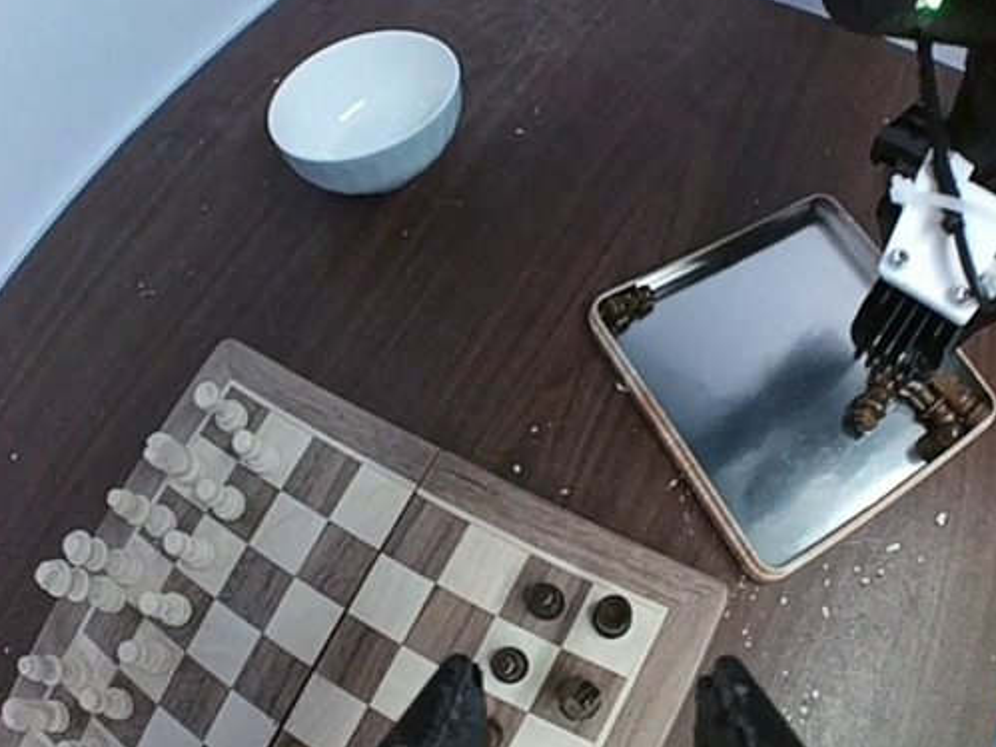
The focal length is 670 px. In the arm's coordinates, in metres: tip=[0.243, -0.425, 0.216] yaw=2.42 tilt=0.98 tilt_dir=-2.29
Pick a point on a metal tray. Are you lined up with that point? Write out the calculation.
Metal tray: pixel (741, 368)
Going straight down, the gripper lands at: (596, 704)
Gap right in the picture ≈ 0.075 m
Gap up in the picture ≈ 0.165 m
Picture right, in the arm's axes = (cos(yaw), sin(yaw)) = (cos(2.42), sin(2.42)) = (-0.751, 0.661)
Picture up, in the arm's axes = (-sin(yaw), cos(yaw)) = (-0.661, -0.751)
Move = gap right * picture right + gap up * picture up = 0.075 * (-0.751, 0.661) + 0.165 * (-0.661, -0.751) = (-0.165, -0.074) m
New position = tip + move = (0.243, -0.425) + (-0.165, -0.074) = (0.078, -0.499) m
Length of the move = sqrt((-0.165)^2 + (-0.074)^2) = 0.181 m
Lined up (within 0.02 m)? 0.181 >= 0.02, so no
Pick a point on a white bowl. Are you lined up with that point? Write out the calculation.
White bowl: pixel (364, 114)
Going straight down, the gripper lands at: (596, 704)
Gap right in the picture ≈ -0.151 m
Gap up in the picture ≈ 0.337 m
Picture right, in the arm's axes = (cos(yaw), sin(yaw)) = (cos(2.42), sin(2.42)) = (-0.751, 0.661)
Picture up, in the arm's axes = (-sin(yaw), cos(yaw)) = (-0.661, -0.751)
Move = gap right * picture right + gap up * picture up = -0.151 * (-0.751, 0.661) + 0.337 * (-0.661, -0.751) = (-0.109, -0.353) m
New position = tip + move = (0.243, -0.425) + (-0.109, -0.353) = (0.134, -0.778) m
Length of the move = sqrt((-0.109)^2 + (-0.353)^2) = 0.369 m
Lined up (within 0.02 m)? 0.369 >= 0.02, so no
